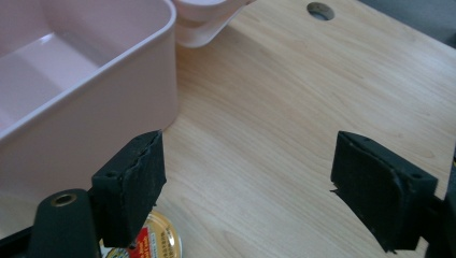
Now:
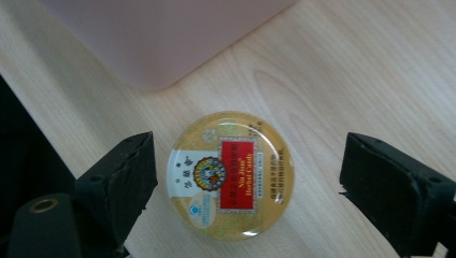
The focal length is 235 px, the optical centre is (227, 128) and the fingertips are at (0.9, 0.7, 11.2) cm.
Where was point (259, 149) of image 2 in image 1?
[152, 231]
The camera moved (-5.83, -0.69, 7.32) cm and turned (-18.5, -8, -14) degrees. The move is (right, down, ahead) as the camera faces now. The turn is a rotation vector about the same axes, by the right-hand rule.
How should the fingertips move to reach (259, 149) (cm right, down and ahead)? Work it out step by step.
In image 1: (152, 231)
Lens distortion: small
Without the rotation = (152, 231) rotated by (18.5, 8, 14) degrees = (179, 133)
Parallax in x = 179 − 259 = -80 px
Pixels from centre = 179 − 227 = -48 px
Depth = (focal length × move right − pixels from centre × move ahead) ÷ parallax = (235 × (-5.83) − (-48) × 7.32) ÷ (-80) = (-1370.05 − (-351.36)) ÷ (-80) = -1018.69 ÷ (-80) = 12.7 cm
Right of the camera = (x − centre x) × depth ÷ focal length = (259 − 227) × 12.7 ÷ 235 = 1.7 cm
Down from the camera = (y − centre y) × depth ÷ focal length = (149 − 128) × 12.7 ÷ 235 = 1.1 cm
Offset = (right, down, depth) − fingertips = (1.7, 1.1, 12.7) − (0.9, 0.7, 11.2) = (0.8, 0.4, 1.5) cm
Between the fingers? maybe
